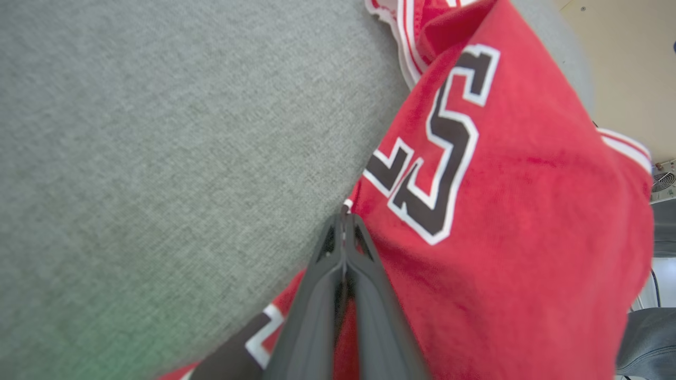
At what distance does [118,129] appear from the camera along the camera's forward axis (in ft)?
0.237

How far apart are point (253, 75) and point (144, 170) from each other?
0.048 m

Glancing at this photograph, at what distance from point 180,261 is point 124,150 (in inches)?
1.40

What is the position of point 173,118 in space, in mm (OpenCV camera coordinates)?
(-50, -20, 78)

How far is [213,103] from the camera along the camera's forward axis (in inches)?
3.29

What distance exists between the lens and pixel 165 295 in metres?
0.063

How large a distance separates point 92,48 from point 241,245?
0.264ft

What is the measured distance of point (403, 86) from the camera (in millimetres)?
116

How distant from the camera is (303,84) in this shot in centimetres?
9.8

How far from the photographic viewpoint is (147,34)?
0.281 feet

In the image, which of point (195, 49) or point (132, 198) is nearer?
point (132, 198)

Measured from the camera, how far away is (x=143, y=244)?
0.065 metres

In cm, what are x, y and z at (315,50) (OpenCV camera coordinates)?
(-0.9, -5.5, 10.5)

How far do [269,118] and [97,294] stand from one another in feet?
0.217

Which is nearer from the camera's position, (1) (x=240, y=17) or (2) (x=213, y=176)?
(2) (x=213, y=176)

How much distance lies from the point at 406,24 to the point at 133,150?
0.129m

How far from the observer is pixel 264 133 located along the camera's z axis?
8.6cm

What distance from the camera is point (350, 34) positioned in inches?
4.55

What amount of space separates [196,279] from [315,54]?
0.091m

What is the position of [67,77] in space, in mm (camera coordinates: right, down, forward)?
(-81, -32, 73)
